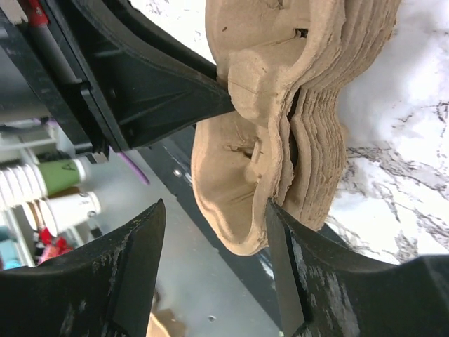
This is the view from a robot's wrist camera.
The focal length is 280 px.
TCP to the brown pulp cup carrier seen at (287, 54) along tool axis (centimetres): 5.9
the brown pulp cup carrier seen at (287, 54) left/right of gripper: right
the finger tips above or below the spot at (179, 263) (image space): above
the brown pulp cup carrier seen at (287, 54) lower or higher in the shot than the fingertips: higher
